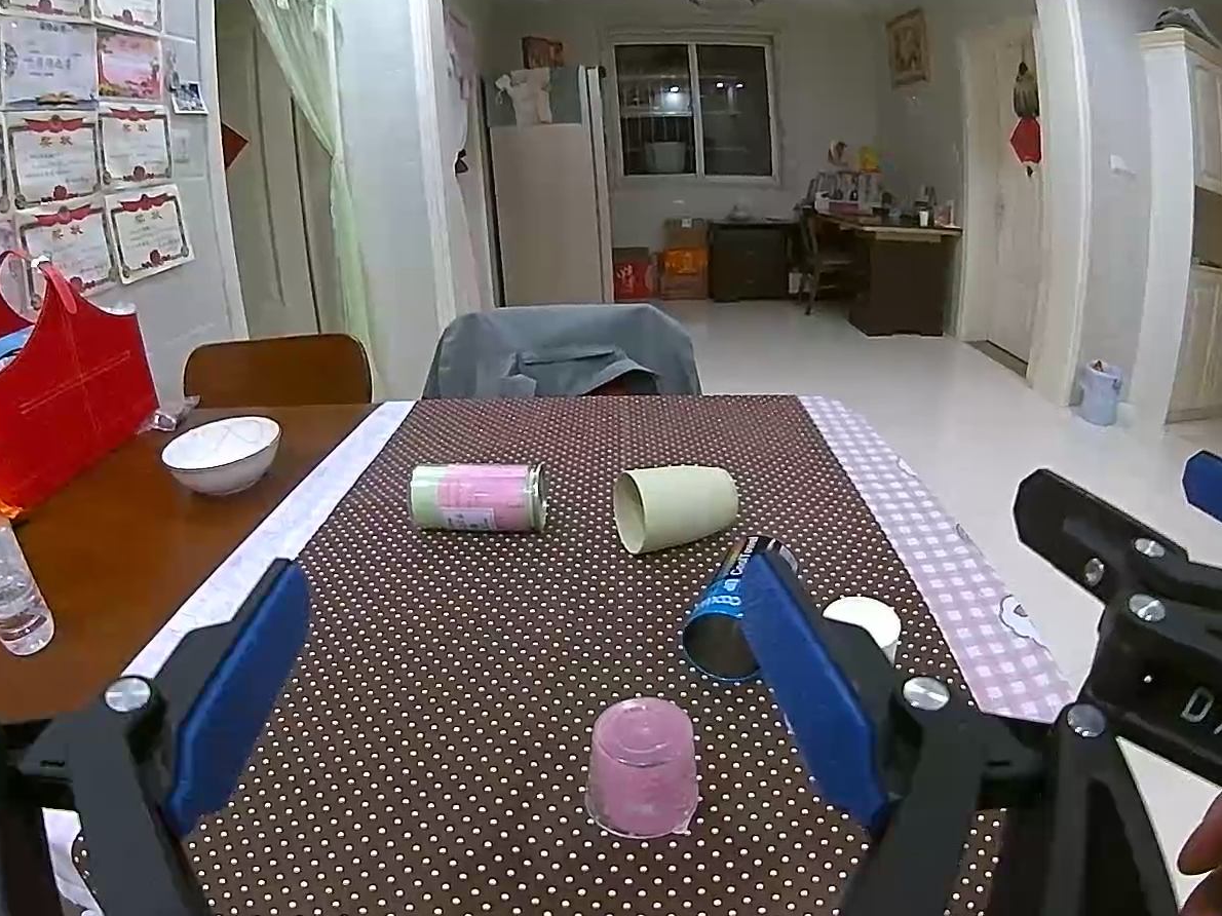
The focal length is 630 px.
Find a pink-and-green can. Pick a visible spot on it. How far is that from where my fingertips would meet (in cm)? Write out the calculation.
Where the fingertips would meet: at (519, 561), depth ≈ 13.1 cm
Pink-and-green can: at (479, 497), depth ≈ 60.9 cm
Ahead = object depth - fingertip depth = 60.9 - 13.1 = 47.8 cm
Right of the fingertips ≈ -4.0 cm
Down from the fingertips ≈ 6.4 cm
Straight-line distance = √(ahead² + right² + down²) = √(47.8² + (-4.0)² + 6.4²) = 48.4 cm
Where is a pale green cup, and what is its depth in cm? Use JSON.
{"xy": [674, 507], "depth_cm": 55.0}
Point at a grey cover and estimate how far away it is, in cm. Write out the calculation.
Position in the image: (564, 351)
Edges: (434, 354), (693, 348)
Apparent size = √((693 - 434)² + (354 - 348)²) = 259 px
True size ≈ 49.7 cm
Distance from the camera = focal length · true size / apparent size = 630 · 49.7 / 259 = 120.9 cm
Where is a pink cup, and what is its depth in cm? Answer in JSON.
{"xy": [643, 767], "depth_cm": 28.2}
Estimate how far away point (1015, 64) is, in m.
2.489
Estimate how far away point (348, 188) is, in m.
2.385
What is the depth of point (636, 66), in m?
4.567
